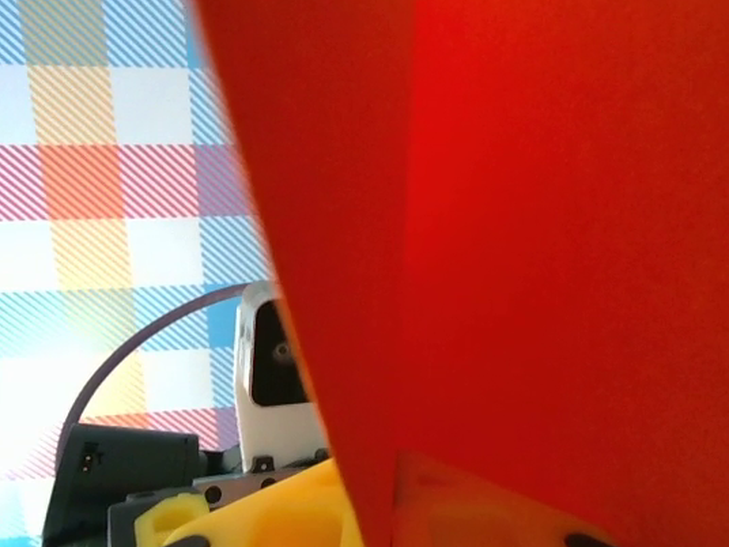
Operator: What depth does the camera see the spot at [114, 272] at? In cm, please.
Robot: 61
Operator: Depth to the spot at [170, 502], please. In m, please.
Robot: 0.16
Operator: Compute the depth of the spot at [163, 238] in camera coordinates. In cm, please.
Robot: 61
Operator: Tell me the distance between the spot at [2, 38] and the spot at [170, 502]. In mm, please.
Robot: 602
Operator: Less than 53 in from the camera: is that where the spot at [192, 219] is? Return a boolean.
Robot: True
